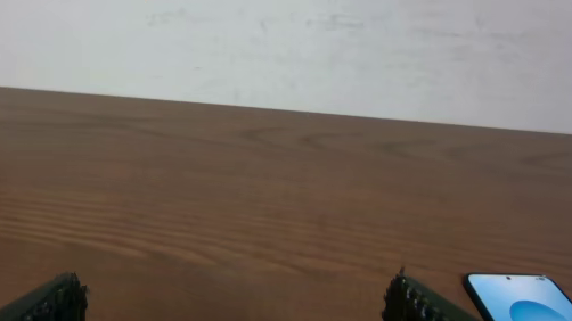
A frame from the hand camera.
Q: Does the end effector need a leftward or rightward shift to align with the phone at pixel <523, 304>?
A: right
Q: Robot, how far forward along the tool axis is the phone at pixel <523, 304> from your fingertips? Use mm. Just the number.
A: 140
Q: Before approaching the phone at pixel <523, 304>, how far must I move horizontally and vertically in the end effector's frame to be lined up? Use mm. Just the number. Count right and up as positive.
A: [224, -155]
